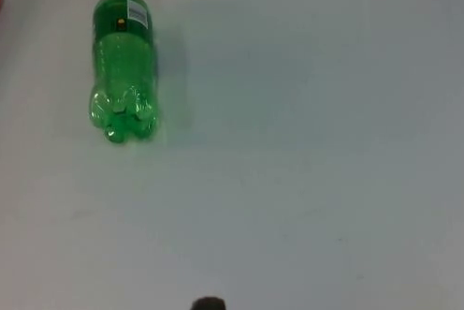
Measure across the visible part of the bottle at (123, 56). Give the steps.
Actual size ≈ 6.1 cm
Edge pixels: (94, 56), (155, 56)
Size in the image = 155 - 94 = 61 px
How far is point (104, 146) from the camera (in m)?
0.55
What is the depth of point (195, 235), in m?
0.48
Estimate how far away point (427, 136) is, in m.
0.54
